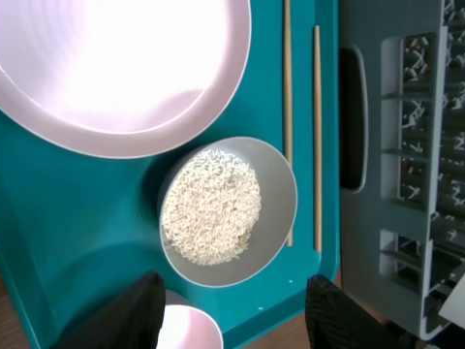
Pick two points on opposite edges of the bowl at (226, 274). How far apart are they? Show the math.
True span ≈ 11.8 cm
Edge pixels: (228, 139), (228, 285)
Span in the image = 285 − 139 = 146 px
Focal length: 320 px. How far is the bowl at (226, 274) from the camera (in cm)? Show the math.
Distance = focal length × true span / span in the image = 320 × 11.8 / 146 = 25.9 cm
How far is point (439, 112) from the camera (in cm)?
25.6
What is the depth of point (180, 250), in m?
0.253
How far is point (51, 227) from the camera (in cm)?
22.2
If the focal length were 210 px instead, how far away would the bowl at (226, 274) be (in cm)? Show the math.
Distance = focal length × true span / span in the image = 210 × 11.8 / 146 = 17.0 cm
